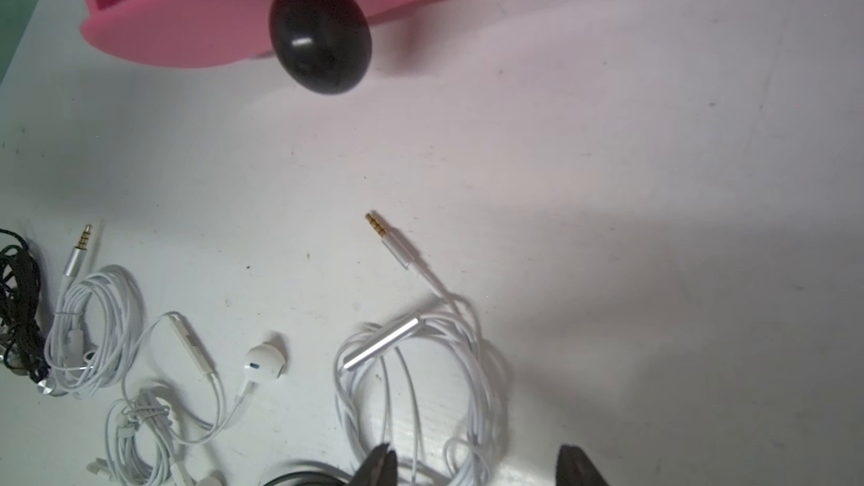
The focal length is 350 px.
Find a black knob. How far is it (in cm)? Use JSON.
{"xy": [321, 40], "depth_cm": 10.8}
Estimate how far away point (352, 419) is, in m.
0.147
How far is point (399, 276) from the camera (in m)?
0.147
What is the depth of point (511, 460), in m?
0.130
